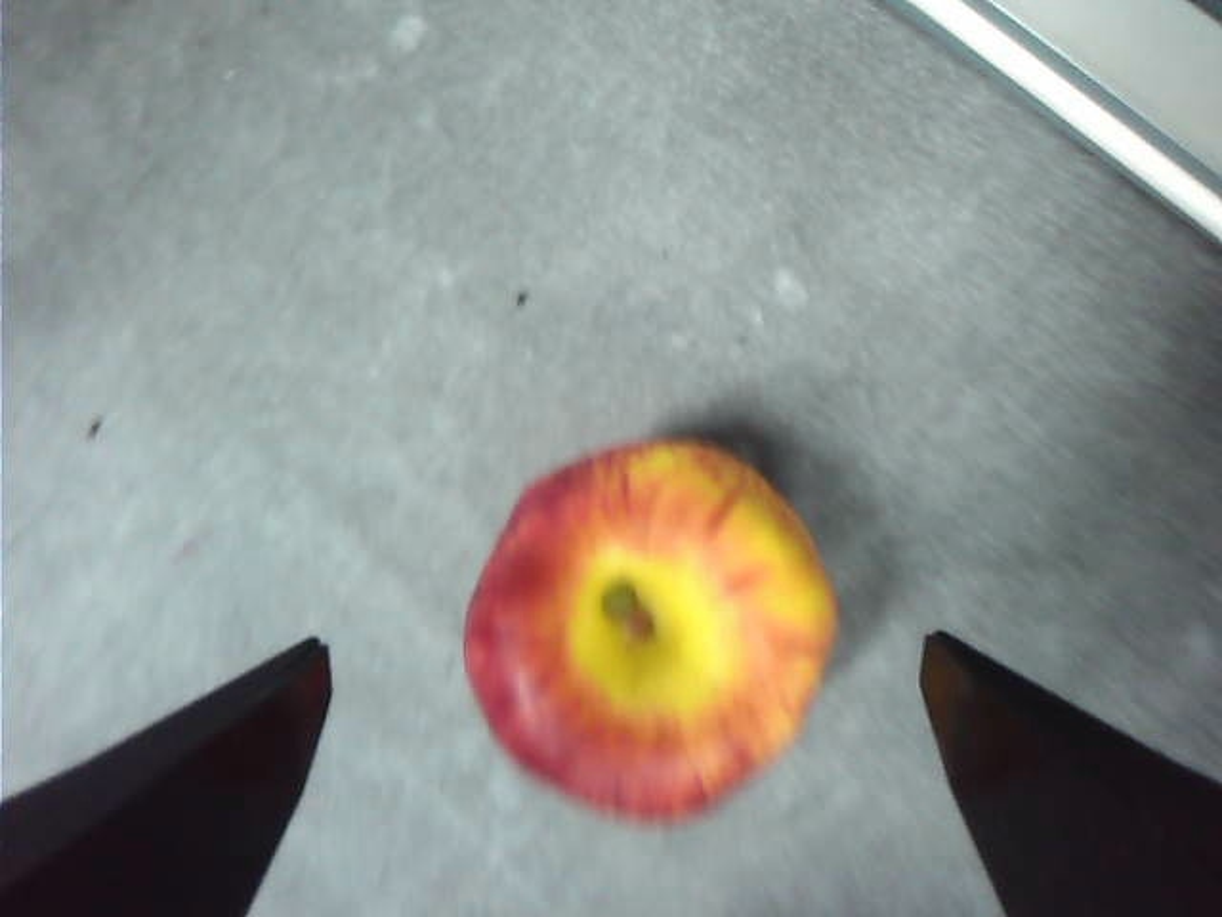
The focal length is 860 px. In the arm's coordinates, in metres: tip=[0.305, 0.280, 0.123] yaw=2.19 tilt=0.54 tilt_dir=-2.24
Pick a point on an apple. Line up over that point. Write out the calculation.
Apple: at (650, 619)
Where the gripper would land: (658, 647)
Error right in the picture ~ -0.002 m
Error up in the picture ~ 0.005 m
Picture right, in the arm's axes = (cos(yaw), sin(yaw)) = (cos(2.19), sin(2.19)) = (-0.580, 0.814)
Picture up, in the arm's axes = (-sin(yaw), cos(yaw)) = (-0.814, -0.580)
Move = error right * picture right + error up * picture up = -0.002 * (-0.580, 0.814) + 0.005 * (-0.814, -0.580) = (-0.003, -0.005) m
New position = tip + move = (0.305, 0.280) + (-0.003, -0.005) = (0.302, 0.275) m
Length of the move = sqrt((-0.003)**2 + (-0.005)**2) = 0.006 m
Lined up before the move (within 0.02 m)? 0.006 < 0.02, so yes
